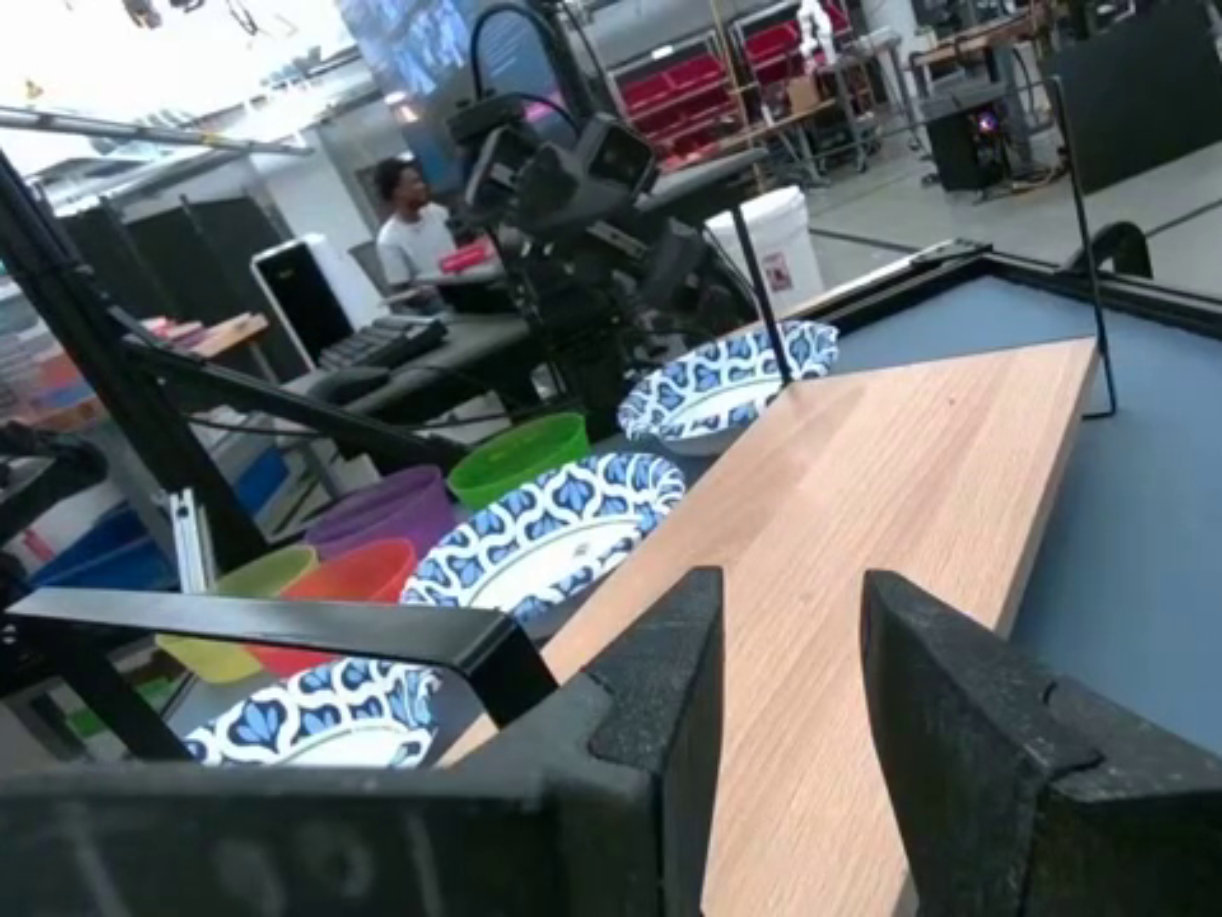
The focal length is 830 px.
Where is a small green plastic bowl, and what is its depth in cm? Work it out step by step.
Pixel: (546, 444)
Opposite edges: (454, 490), (583, 423)
Size in pixels = sqrt((583 - 454)^2 + (490 - 423)^2) = 145 px
True size ≈ 11.9 cm
Distance from the camera = focal length * true size / size in pixels = 830 * 11.9 / 145 = 68.1 cm
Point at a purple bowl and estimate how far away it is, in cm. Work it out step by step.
Pixel: (398, 508)
Opposite edges: (319, 556), (446, 497)
Size in pixels = sqrt((446 - 319)^2 + (556 - 497)^2) = 140 px
True size ≈ 11.6 cm
Distance from the camera = focal length * true size / size in pixels = 830 * 11.6 / 140 = 68.8 cm
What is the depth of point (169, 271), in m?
4.34
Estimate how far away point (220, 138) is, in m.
4.46
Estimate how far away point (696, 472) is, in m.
0.64
